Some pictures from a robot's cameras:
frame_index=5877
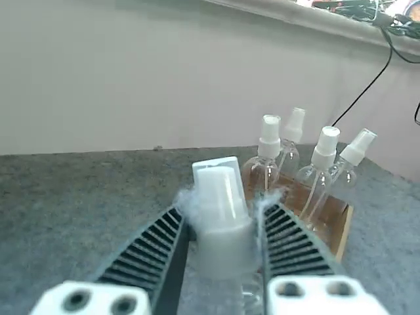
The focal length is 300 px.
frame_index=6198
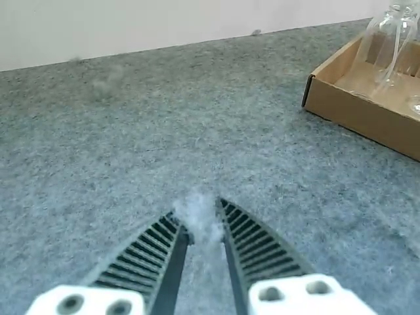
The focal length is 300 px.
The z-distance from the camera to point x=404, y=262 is 201 mm.
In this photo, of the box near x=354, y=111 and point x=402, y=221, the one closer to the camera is point x=402, y=221.
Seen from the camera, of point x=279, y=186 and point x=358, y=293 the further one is point x=279, y=186.
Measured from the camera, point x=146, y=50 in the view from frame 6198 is 425 mm away.
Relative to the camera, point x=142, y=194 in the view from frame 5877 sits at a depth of 417 mm.
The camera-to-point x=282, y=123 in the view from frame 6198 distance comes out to 307 mm.
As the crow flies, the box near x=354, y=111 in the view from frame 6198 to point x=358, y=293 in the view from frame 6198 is 164 mm.
